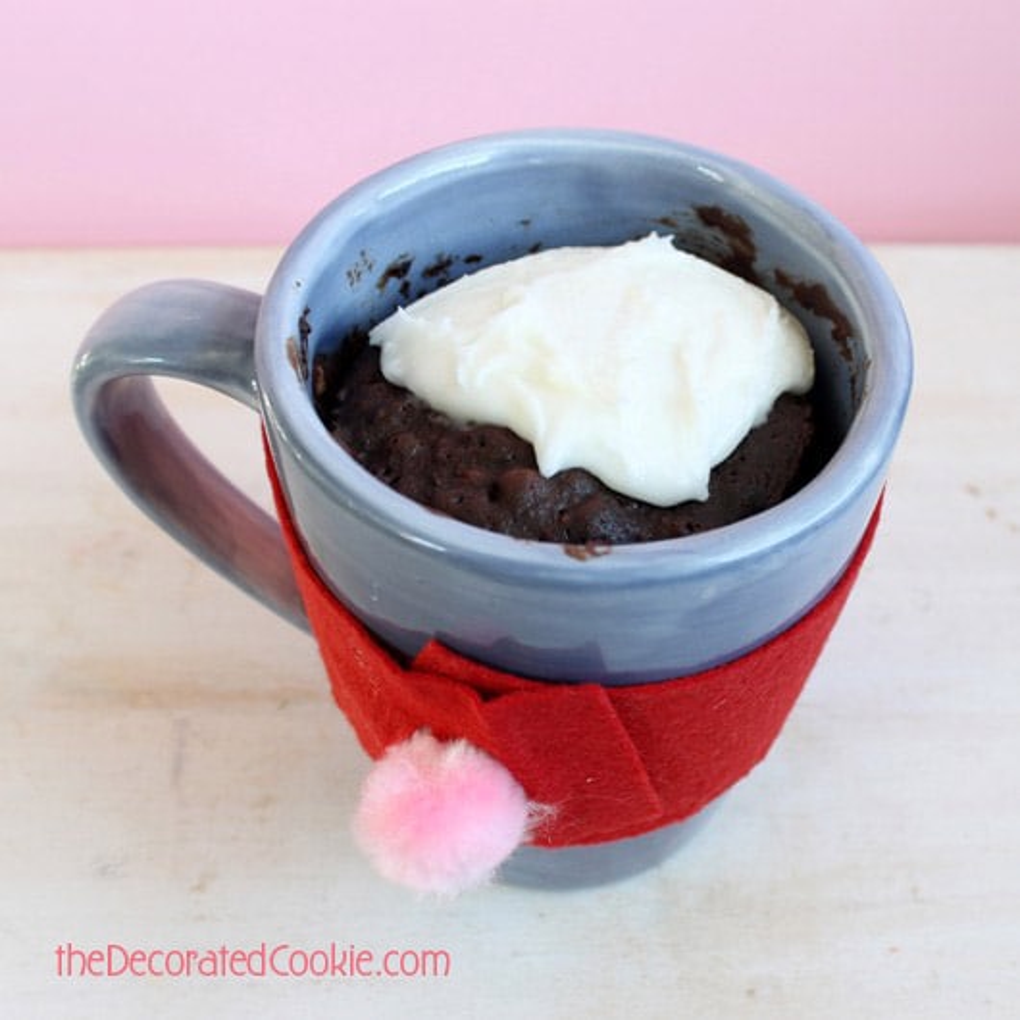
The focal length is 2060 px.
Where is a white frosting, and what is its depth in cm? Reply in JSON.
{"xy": [607, 362], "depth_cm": 30.8}
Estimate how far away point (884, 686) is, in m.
0.376
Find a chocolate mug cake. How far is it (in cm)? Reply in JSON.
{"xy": [534, 493], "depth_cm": 29.7}
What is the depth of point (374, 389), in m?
0.322
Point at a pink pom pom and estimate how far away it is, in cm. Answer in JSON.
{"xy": [439, 815], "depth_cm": 29.4}
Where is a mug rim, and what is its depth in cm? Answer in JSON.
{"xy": [551, 557], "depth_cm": 27.1}
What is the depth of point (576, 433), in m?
0.300
